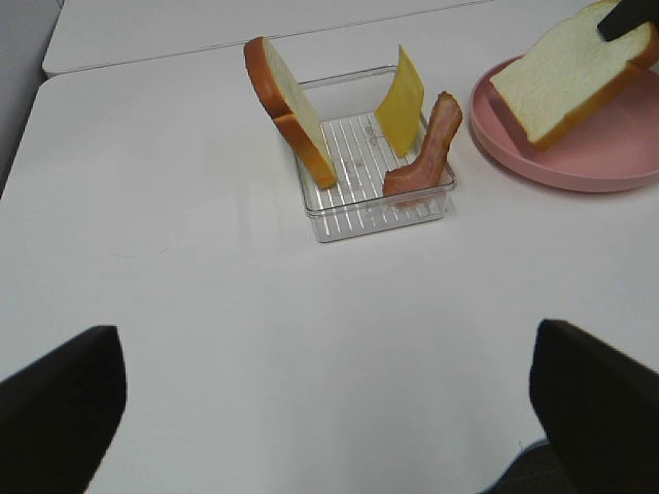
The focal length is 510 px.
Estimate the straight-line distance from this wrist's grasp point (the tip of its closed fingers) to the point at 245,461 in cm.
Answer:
26.5

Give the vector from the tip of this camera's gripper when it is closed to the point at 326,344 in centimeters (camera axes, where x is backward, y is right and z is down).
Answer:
(-27.6, 0.0, 6.2)

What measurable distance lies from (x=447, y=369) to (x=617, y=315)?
0.140m

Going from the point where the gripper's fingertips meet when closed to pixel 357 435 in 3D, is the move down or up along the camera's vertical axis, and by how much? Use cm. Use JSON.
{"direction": "down", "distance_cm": 11.4}

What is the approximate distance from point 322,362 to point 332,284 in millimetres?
71

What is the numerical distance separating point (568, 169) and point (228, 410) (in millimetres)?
377

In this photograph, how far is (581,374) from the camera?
0.332 feet

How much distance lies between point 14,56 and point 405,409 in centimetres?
64.4

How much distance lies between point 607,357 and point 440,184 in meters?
0.351

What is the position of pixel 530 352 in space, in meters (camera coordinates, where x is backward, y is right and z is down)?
(-0.380, 0.151, 0.095)

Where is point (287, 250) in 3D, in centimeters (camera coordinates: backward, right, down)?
(-46.1, -3.6, 2.4)

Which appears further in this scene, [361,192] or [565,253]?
[361,192]

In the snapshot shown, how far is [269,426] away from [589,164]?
1.245ft

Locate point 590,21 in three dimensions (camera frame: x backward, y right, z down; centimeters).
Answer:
(-45.1, 23.1, -17.9)

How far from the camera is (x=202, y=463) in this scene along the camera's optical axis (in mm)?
347

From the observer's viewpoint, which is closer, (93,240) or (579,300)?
(579,300)

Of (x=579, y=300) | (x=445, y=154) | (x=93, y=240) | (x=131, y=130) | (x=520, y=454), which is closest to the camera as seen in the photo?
(x=520, y=454)

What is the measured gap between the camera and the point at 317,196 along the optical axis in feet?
1.641

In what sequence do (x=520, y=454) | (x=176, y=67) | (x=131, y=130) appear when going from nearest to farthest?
(x=520, y=454) < (x=131, y=130) < (x=176, y=67)

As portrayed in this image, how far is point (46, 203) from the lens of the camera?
524 millimetres

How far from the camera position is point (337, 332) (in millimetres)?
402

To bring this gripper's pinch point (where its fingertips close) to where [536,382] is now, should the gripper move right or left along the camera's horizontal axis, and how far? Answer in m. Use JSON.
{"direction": "right", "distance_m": 0.049}

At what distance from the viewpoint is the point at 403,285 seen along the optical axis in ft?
1.400

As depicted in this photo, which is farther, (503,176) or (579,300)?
(503,176)

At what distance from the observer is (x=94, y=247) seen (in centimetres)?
48.1

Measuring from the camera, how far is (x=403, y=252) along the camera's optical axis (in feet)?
1.473

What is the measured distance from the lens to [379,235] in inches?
18.26
